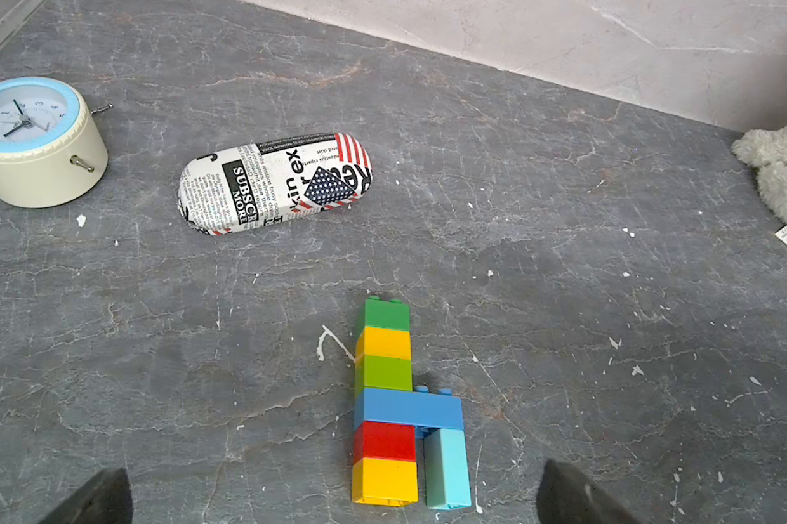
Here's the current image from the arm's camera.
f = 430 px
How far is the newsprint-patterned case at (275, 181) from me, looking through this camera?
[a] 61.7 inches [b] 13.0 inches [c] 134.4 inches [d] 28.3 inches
[b]
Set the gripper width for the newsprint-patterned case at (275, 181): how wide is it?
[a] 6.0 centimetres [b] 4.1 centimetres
[a]
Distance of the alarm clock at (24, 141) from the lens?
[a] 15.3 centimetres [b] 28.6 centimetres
[b]
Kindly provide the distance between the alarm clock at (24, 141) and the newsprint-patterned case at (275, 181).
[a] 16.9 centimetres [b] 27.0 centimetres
[a]
